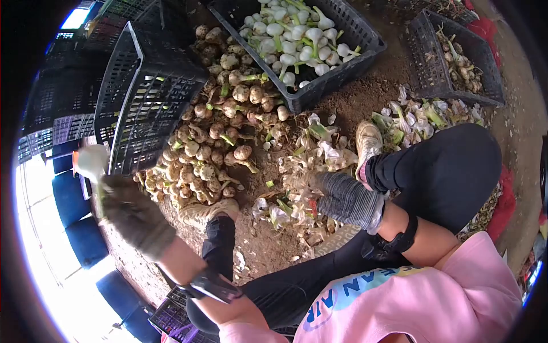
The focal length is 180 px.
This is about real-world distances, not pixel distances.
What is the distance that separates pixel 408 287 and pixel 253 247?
0.655 m

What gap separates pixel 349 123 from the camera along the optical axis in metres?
0.562

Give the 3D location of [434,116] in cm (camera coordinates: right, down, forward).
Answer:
(51.2, -20.7, 42.4)

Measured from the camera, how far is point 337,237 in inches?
17.80

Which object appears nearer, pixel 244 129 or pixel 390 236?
pixel 390 236

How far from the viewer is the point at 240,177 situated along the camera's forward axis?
25.49 inches

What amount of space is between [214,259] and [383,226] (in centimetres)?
45.2

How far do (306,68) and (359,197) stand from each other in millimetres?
478

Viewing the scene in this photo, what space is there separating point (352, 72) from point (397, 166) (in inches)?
14.13

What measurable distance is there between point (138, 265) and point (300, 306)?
4.237 ft

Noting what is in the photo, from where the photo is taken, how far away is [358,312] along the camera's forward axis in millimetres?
147

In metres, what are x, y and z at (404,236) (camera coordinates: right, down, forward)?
(0.171, 0.087, 0.204)

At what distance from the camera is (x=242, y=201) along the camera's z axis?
674mm

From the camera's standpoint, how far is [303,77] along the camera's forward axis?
0.504 meters

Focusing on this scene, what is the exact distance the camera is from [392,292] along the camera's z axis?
0.492ft

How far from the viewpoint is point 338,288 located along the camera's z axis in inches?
8.46

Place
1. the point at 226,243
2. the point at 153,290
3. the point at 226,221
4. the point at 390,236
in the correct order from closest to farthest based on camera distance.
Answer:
the point at 390,236
the point at 226,243
the point at 226,221
the point at 153,290

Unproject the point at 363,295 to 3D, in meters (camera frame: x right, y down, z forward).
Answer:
(0.093, 0.145, 0.165)

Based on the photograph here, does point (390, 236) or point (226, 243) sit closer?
point (390, 236)

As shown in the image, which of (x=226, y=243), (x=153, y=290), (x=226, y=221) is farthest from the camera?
(x=153, y=290)

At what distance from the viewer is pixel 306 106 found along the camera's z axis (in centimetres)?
54.5

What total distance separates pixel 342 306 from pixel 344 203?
0.139 meters
